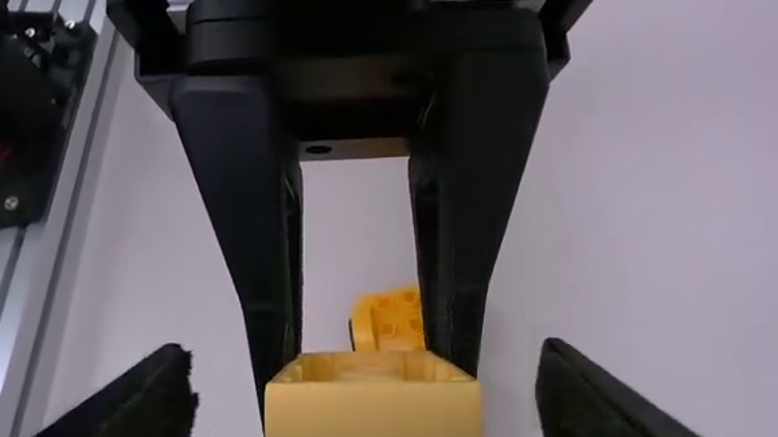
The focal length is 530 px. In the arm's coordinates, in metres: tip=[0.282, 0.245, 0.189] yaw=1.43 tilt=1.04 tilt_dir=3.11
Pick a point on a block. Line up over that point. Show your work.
Block: pixel (372, 432)
Going straight down, the gripper lands at: (364, 371)
Offset right in the image ≈ 0.004 m
Offset up in the image ≈ -0.012 m
Image right, in the arm's axes = (cos(yaw), sin(yaw)) = (cos(1.43), sin(1.43)) = (0.140, 0.990)
Image up, in the arm's axes = (-sin(yaw), cos(yaw)) = (-0.990, 0.140)
Move = offset right × image right + offset up × image up = 0.004 × (0.140, 0.990) + (-0.012) × (-0.990, 0.140) = (0.012, 0.002) m
Target = tip + move = (0.282, 0.245) + (0.012, 0.002) = (0.294, 0.247) m
Length of the move = √(0.012² + 0.002²) = 0.012 m
Already lined up (within 0.02 m)? 0.012 < 0.02, so yes
